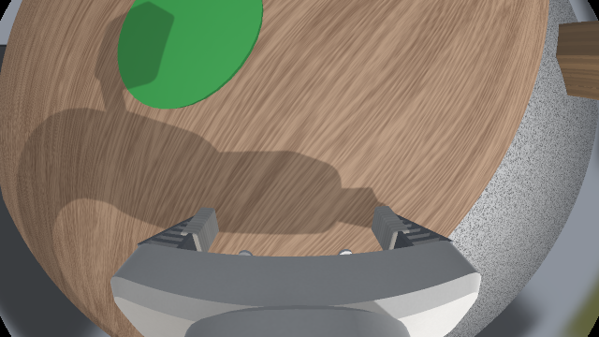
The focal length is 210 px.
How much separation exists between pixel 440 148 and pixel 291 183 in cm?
9.3

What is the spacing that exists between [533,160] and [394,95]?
198.6 cm

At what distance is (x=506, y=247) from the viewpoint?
112.9 cm

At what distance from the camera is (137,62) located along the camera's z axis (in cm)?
8.4

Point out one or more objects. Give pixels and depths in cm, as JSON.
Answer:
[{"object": "coaster", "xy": [185, 48], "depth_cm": 8.4}]

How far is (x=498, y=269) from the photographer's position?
1211 mm

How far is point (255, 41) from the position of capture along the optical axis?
0.087 meters

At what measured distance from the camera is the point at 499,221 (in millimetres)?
1023

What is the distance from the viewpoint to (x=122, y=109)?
0.095m

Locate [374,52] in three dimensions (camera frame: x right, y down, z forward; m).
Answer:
(0.039, -0.060, 0.092)

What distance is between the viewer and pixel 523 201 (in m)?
0.996

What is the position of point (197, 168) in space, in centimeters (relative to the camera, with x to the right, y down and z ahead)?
(-5.8, 0.0, 10.7)

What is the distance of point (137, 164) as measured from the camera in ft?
0.345

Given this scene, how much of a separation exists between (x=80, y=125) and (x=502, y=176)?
1733 millimetres

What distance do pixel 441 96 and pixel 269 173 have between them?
110 mm
